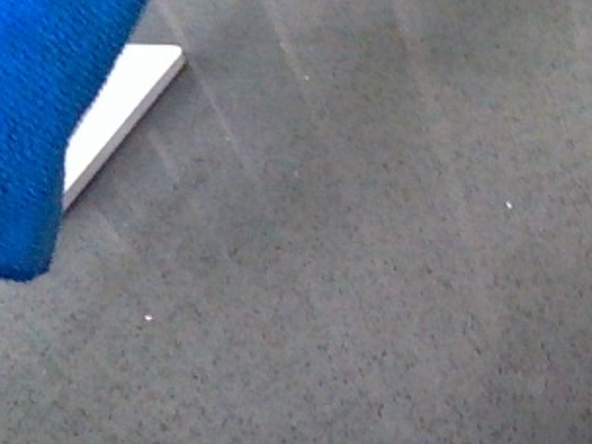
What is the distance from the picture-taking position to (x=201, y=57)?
0.685m

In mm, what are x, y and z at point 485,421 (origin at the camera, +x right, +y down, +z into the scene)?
(88, 92, 347)

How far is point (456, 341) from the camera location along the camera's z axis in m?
0.385

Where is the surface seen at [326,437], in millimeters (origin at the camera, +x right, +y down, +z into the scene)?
(15, 106, 374)

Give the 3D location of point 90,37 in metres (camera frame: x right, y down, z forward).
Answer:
(-0.049, -0.044, 0.201)

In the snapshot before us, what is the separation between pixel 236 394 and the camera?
413 millimetres

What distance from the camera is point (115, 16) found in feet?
0.667

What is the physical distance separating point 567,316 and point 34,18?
278 mm

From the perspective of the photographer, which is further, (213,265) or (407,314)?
(213,265)

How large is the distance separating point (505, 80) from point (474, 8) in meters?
0.096

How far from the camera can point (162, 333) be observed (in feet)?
1.524

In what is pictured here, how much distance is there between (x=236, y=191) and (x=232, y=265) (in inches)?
2.77

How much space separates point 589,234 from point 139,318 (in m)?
0.268

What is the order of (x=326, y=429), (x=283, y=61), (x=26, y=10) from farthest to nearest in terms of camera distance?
1. (x=283, y=61)
2. (x=326, y=429)
3. (x=26, y=10)

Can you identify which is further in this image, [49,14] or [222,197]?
[222,197]

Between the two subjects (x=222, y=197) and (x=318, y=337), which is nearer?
(x=318, y=337)

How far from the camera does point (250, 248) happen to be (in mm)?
492

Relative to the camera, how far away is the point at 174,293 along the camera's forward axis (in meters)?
0.486

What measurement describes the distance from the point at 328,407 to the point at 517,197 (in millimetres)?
163

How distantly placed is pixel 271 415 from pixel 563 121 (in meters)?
0.248

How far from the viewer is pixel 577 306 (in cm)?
37.2

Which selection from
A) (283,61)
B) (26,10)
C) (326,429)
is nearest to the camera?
(26,10)

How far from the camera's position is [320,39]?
63.4cm
